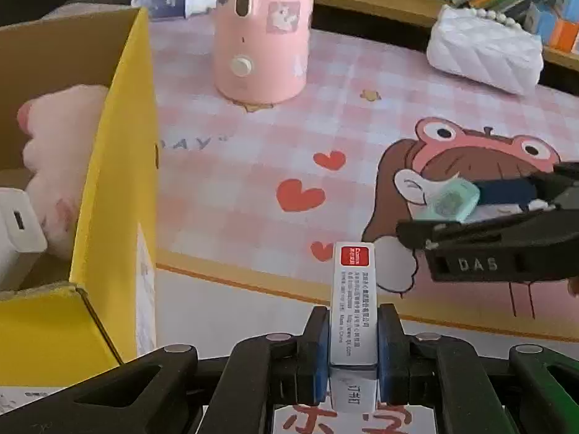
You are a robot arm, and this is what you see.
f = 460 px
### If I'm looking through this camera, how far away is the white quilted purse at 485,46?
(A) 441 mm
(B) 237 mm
A

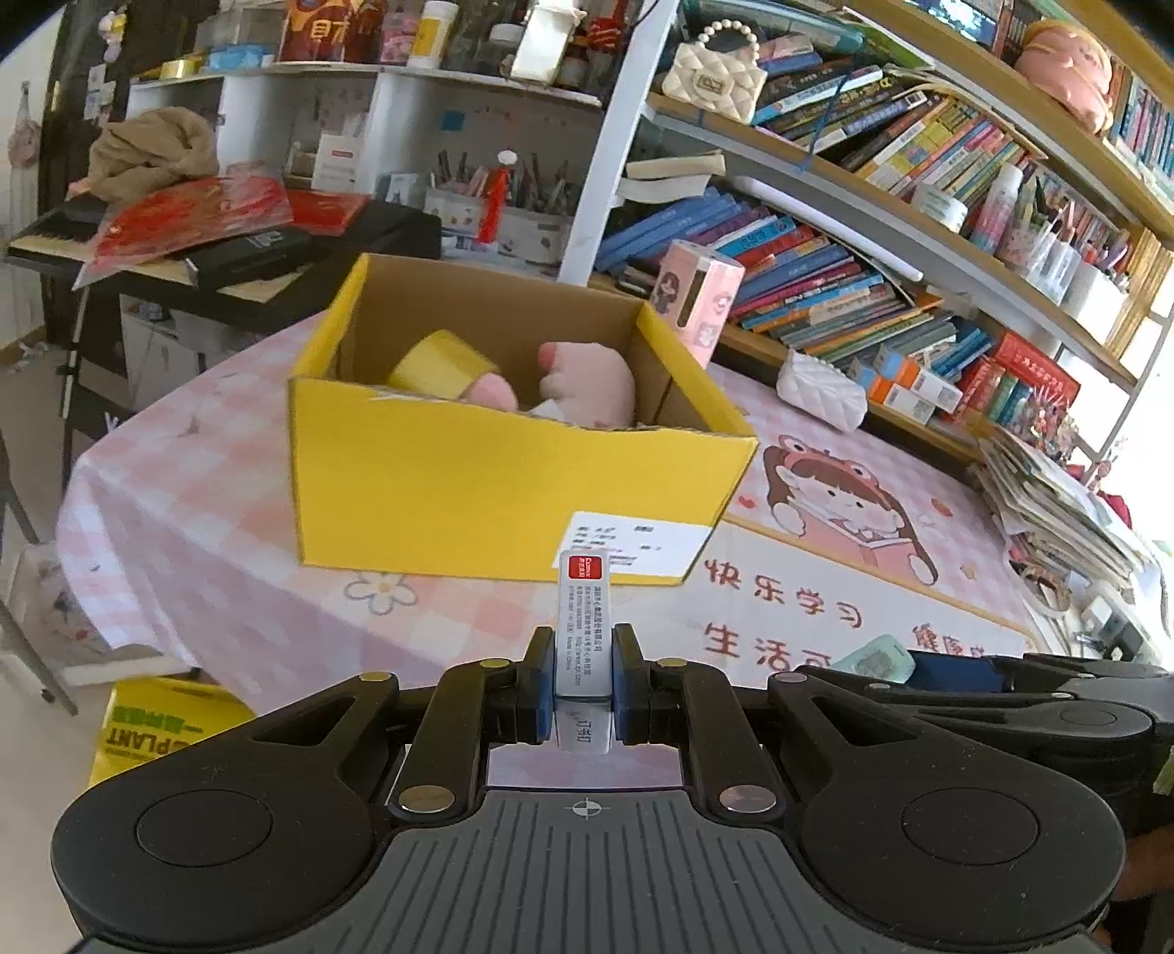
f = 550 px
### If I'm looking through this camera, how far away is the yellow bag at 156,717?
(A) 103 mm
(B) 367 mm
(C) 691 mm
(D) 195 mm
C

